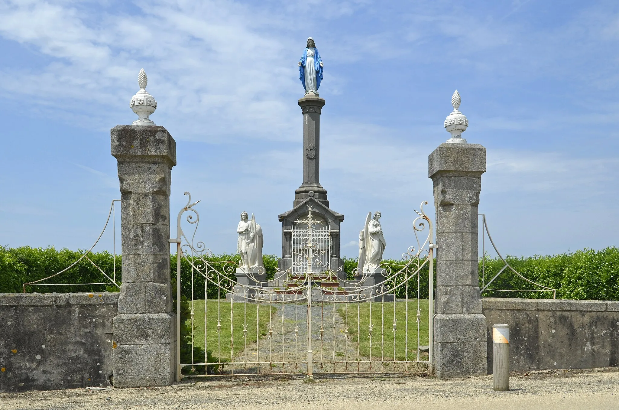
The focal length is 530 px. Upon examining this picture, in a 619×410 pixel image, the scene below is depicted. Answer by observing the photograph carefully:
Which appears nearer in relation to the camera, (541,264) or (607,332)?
(607,332)

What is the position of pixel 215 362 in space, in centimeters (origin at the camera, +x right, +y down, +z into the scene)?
(-118, 196, 663)

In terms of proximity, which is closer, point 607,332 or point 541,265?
point 607,332

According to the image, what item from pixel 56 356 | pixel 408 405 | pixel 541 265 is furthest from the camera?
pixel 541 265

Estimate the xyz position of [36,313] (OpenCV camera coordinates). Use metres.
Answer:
(-3.14, 1.24, 6.11)

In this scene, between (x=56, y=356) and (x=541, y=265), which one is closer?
(x=56, y=356)

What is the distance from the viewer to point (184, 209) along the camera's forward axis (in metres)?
6.38

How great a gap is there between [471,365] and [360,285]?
5.35ft

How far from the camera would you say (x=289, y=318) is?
11969mm

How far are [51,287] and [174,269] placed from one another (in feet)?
13.3

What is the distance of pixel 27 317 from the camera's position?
20.0 ft

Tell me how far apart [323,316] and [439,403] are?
710 centimetres

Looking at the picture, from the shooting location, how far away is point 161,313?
6078 millimetres

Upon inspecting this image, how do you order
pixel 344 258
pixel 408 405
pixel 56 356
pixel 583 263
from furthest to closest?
pixel 344 258
pixel 583 263
pixel 56 356
pixel 408 405

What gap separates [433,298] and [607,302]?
219cm

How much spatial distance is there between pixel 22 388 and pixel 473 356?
5.24 meters

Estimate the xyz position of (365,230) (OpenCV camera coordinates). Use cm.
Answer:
(179, 80, 1683)

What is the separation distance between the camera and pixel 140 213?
6.10m

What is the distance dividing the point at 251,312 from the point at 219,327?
6377 millimetres

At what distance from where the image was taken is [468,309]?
6.38 metres

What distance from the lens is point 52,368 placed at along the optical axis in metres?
6.10

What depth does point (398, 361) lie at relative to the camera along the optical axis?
251 inches

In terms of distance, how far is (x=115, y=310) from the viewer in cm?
616
